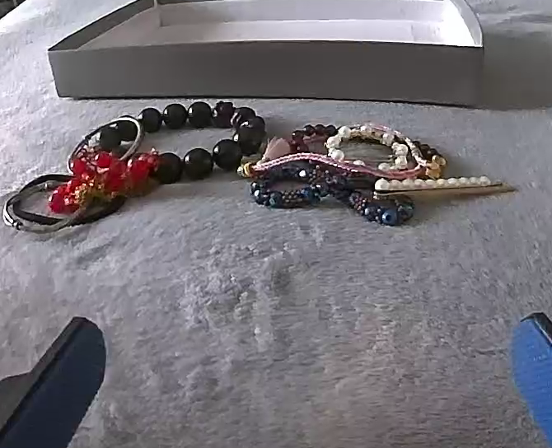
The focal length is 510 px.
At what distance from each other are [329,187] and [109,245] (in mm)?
94

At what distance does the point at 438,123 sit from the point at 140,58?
187mm

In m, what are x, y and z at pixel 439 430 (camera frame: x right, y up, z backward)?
(0.042, -0.055, -0.120)

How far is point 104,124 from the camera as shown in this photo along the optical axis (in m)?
0.30

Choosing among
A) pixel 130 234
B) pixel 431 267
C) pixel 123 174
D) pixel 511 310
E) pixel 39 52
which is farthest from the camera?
pixel 39 52

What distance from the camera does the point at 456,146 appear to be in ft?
0.81

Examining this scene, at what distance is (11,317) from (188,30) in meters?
0.36

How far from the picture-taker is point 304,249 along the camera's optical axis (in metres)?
0.19

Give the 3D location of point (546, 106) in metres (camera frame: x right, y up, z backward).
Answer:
(0.168, 0.071, -0.277)

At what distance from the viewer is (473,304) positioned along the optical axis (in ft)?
0.51

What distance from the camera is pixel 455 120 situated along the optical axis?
26.8 centimetres

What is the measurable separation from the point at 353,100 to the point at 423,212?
0.383 ft

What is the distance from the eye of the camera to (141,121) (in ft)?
0.92

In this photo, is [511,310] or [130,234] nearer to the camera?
[511,310]

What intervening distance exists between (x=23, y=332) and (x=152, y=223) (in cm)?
7.3

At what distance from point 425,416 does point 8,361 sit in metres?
0.13

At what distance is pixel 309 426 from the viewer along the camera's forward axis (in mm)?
126

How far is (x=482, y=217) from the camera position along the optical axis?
196mm

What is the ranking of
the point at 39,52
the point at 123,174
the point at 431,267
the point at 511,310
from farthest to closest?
the point at 39,52
the point at 123,174
the point at 431,267
the point at 511,310

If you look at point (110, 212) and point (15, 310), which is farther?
point (110, 212)

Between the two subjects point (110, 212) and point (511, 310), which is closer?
point (511, 310)

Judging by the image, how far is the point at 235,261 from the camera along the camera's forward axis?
0.18m

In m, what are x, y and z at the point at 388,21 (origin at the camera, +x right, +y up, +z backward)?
(0.100, 0.181, -0.423)
